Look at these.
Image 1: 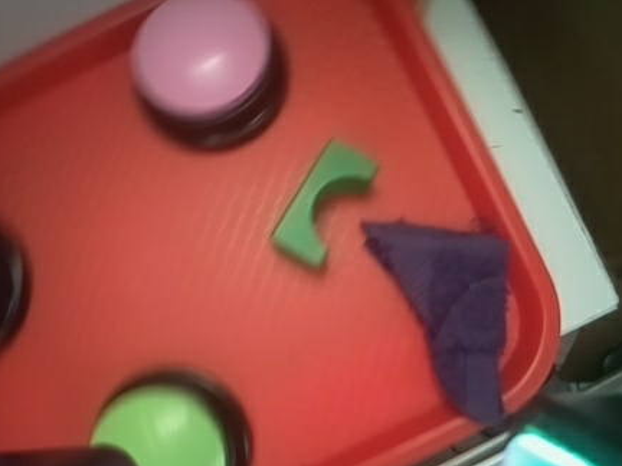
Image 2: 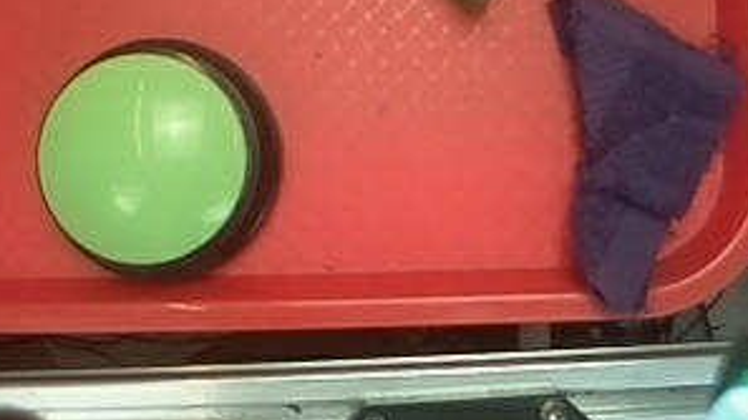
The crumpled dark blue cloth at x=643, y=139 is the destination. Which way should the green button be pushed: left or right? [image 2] right
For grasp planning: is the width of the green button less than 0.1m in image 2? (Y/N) Y
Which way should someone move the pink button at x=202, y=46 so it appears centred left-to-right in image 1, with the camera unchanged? right
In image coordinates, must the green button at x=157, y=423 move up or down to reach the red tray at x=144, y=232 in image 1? up
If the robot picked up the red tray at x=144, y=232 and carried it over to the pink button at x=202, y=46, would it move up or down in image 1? up
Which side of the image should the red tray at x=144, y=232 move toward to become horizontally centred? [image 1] right
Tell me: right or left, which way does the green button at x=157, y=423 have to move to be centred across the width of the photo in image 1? right
